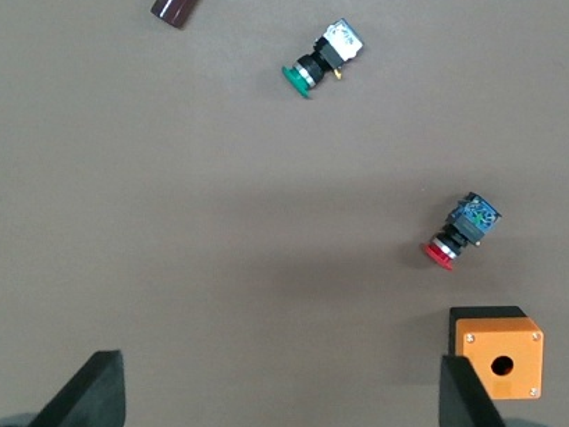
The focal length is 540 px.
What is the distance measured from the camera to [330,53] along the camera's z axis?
0.500m

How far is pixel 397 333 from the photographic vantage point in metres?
0.587

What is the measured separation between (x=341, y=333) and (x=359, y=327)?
0.021 meters

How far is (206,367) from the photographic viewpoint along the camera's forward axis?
0.614 meters

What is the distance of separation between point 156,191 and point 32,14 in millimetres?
215

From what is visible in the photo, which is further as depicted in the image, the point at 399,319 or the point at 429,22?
the point at 399,319

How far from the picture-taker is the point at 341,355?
598mm

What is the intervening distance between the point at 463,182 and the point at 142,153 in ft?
1.092

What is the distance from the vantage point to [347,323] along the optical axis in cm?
58.9

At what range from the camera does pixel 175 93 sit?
1.792 feet

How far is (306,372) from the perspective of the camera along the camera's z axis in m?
0.606

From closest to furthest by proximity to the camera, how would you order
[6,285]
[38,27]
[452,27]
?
1. [452,27]
2. [38,27]
3. [6,285]

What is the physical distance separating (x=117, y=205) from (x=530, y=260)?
0.439 m

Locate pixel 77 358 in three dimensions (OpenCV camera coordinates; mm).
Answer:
(-228, 159, 624)

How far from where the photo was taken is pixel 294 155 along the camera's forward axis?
1.807ft

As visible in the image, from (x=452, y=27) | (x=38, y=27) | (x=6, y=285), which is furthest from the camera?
(x=6, y=285)

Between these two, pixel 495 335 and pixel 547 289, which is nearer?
pixel 495 335

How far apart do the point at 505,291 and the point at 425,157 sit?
0.557 feet

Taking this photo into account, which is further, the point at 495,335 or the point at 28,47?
the point at 28,47

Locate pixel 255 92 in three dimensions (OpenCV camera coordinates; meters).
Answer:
(-0.029, -0.122, 0.539)

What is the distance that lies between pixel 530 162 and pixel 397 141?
0.457 ft

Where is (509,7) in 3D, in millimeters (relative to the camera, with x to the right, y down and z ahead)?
(222, -202, 499)

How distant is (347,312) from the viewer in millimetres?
586
